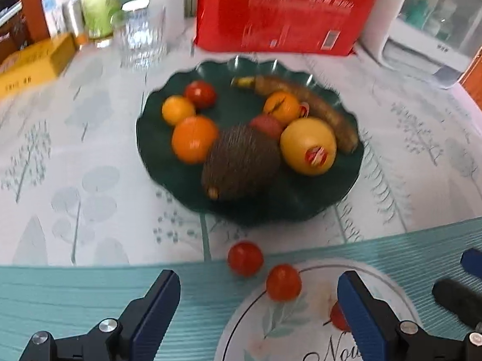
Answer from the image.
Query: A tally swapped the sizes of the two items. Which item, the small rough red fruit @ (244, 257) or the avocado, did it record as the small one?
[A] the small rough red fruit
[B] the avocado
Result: [B] the avocado
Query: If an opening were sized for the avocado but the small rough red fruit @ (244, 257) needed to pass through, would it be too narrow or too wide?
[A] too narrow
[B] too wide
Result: [B] too wide
